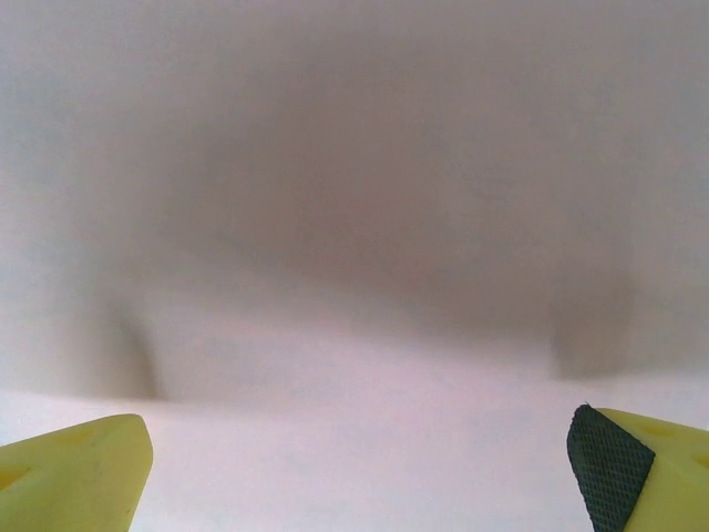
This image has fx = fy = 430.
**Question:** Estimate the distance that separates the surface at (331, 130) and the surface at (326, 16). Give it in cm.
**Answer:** 2.0 centimetres

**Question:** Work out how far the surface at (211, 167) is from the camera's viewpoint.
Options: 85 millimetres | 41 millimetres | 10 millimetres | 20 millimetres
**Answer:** 85 millimetres

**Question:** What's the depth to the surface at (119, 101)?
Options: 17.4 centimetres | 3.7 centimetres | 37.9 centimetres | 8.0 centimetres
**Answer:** 8.0 centimetres

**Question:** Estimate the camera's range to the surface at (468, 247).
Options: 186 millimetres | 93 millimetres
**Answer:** 93 millimetres

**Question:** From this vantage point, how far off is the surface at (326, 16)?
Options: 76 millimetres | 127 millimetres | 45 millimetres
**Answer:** 76 millimetres

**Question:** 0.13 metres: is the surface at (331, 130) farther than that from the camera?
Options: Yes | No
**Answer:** No

